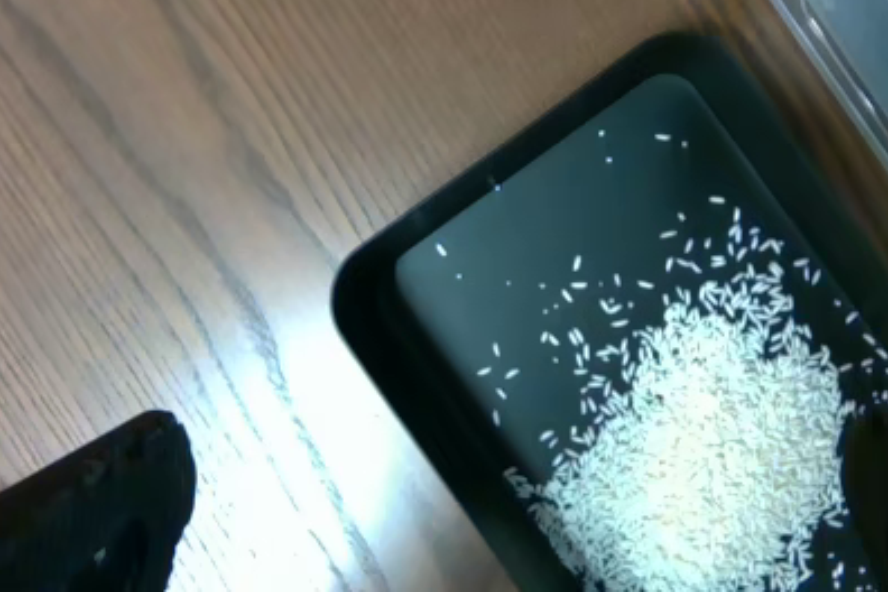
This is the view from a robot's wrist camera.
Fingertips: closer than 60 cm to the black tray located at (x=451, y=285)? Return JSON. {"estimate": true}
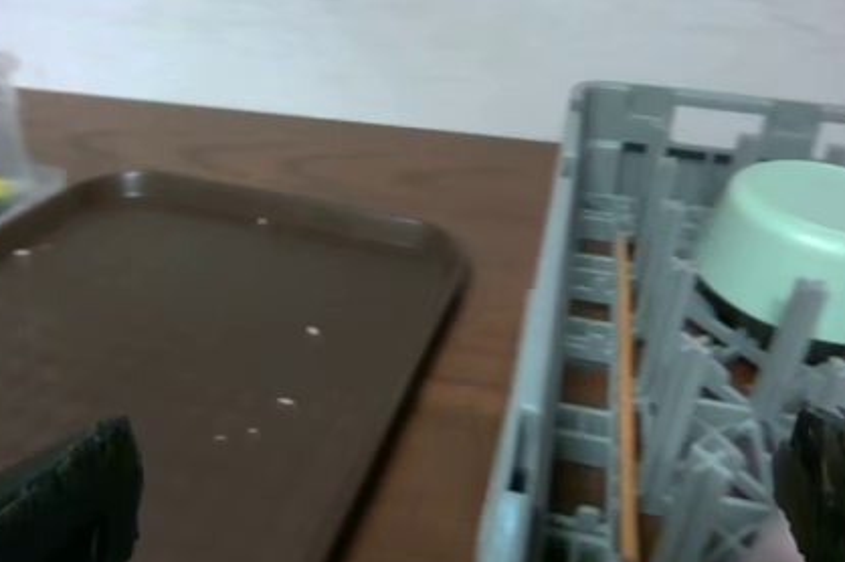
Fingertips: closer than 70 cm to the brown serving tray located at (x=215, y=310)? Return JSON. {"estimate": true}
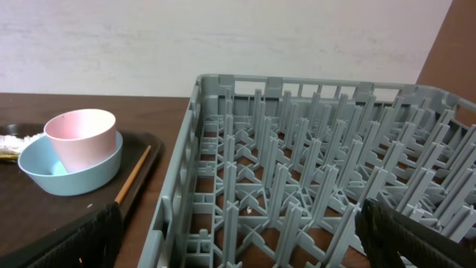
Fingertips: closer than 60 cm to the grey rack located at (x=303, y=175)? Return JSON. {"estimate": true}
